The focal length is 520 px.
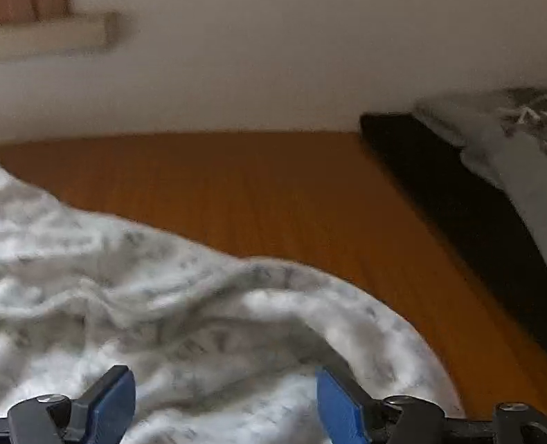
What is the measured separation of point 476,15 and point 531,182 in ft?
0.716

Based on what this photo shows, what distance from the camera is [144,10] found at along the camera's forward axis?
0.401 metres

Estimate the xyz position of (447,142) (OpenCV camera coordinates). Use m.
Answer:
(0.142, -0.065, 0.403)

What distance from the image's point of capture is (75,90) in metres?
0.427

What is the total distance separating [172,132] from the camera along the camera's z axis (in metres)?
0.456

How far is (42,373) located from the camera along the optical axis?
0.609 feet

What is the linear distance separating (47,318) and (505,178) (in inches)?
11.19

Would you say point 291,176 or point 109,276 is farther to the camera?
point 291,176

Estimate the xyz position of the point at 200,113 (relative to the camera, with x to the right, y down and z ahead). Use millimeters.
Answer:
(-64, -97, 452)

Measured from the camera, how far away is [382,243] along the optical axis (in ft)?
0.999

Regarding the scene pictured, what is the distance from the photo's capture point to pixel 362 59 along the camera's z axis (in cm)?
44.4

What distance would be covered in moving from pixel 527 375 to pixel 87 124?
1.310 ft

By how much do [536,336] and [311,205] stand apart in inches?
6.69

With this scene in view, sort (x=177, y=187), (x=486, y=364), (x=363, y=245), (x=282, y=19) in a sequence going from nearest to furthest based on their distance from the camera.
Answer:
(x=486, y=364), (x=363, y=245), (x=177, y=187), (x=282, y=19)

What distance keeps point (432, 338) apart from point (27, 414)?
19.3 cm

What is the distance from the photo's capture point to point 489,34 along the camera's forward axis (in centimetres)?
44.2

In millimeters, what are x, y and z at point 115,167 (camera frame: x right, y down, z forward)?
(-121, -44, 388)

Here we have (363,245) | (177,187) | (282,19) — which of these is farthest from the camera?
(282,19)

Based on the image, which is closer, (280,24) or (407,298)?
(407,298)

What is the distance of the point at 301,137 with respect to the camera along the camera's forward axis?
450mm

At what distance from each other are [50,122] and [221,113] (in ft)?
0.516

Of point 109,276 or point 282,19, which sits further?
point 282,19

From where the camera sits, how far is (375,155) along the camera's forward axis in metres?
0.424
